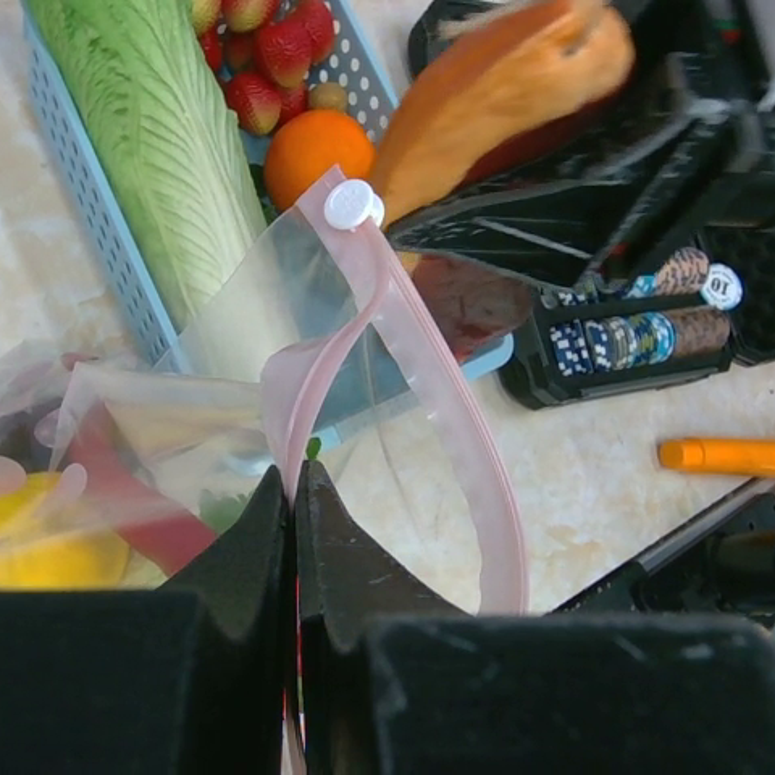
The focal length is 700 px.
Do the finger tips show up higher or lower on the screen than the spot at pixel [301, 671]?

In the image, the finger tips appear higher than the spot at pixel [301, 671].

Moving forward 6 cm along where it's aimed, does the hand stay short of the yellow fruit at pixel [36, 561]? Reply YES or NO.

NO

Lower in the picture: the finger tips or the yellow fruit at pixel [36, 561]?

The yellow fruit at pixel [36, 561] is lower in the picture.

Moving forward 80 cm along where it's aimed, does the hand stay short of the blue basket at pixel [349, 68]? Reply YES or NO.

NO

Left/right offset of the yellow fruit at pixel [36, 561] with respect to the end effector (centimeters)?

9.1 cm left, more or less.

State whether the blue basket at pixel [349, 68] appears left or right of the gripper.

Right, as far as I can tell.

